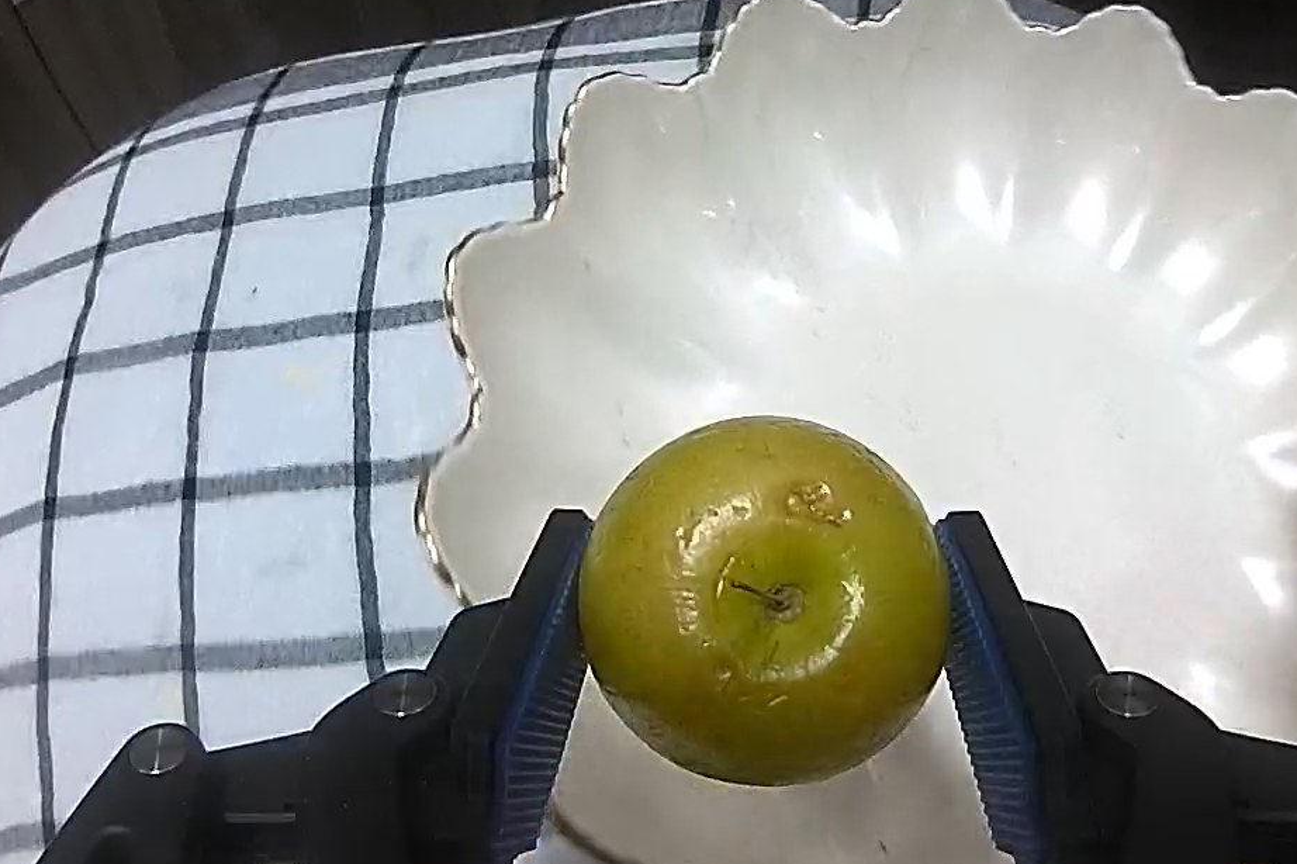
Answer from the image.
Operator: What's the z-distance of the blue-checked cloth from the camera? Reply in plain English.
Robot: Around 228 millimetres.
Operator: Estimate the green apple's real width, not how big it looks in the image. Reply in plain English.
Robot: I'd say 43 millimetres.
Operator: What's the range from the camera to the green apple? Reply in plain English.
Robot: Roughly 91 millimetres from the viewpoint.
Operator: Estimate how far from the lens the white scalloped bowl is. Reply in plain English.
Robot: Around 269 millimetres.
